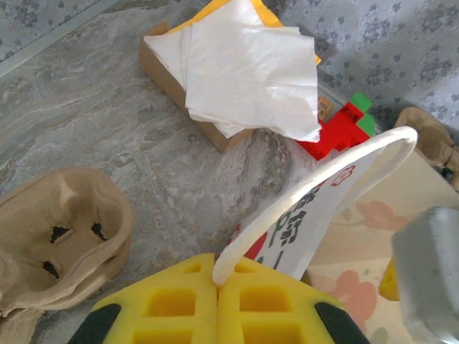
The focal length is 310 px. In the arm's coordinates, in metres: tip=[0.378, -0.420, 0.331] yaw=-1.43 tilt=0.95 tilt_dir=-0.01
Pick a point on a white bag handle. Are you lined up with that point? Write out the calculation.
White bag handle: at (234, 251)
Going straight down, the gripper lands at: (215, 271)
Error right in the picture ≈ -0.002 m
Error up in the picture ≈ 0.001 m
Picture right, in the arm's axes = (cos(yaw), sin(yaw)) = (cos(-1.43), sin(-1.43)) = (0.140, -0.990)
Picture up, in the arm's axes = (-sin(yaw), cos(yaw)) = (0.990, 0.140)
Move = error right × picture right + error up × picture up = -0.002 × (0.140, -0.990) + 0.001 × (0.990, 0.140) = (0.001, 0.002) m
New position = tip + move = (0.378, -0.420) + (0.001, 0.002) = (0.379, -0.418) m
Distance to move = √(0.001² + 0.002²) = 0.002 m
Lined up (within 0.02 m)? 0.002 < 0.02, so yes
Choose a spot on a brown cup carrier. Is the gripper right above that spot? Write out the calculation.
Brown cup carrier: at (53, 241)
Going straight down, the gripper lands at: (215, 271)
Error right in the picture ≈ -0.104 m
Error up in the picture ≈ 0.046 m
Picture right, in the arm's axes = (cos(yaw), sin(yaw)) = (cos(-1.43), sin(-1.43)) = (0.140, -0.990)
Picture up, in the arm's axes = (-sin(yaw), cos(yaw)) = (0.990, 0.140)
Move = error right × picture right + error up × picture up = -0.104 × (0.140, -0.990) + 0.046 × (0.990, 0.140) = (0.031, 0.109) m
New position = tip + move = (0.378, -0.420) + (0.031, 0.109) = (0.409, -0.311) m
Distance to move = √(0.031² + 0.109²) = 0.113 m
Lined up (within 0.02 m)? 0.113 ≥ 0.02, so no
